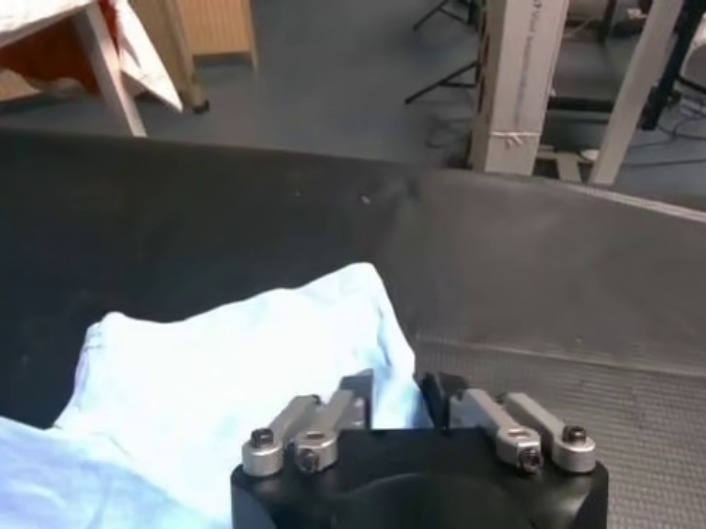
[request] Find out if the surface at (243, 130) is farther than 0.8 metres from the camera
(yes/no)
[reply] Yes.
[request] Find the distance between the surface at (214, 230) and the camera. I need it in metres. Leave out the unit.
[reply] 0.3
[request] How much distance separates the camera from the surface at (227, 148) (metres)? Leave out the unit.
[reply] 0.4
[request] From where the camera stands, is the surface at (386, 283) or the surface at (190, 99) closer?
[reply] surface at (386, 283)
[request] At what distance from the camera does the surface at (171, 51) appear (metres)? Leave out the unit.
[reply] 2.0
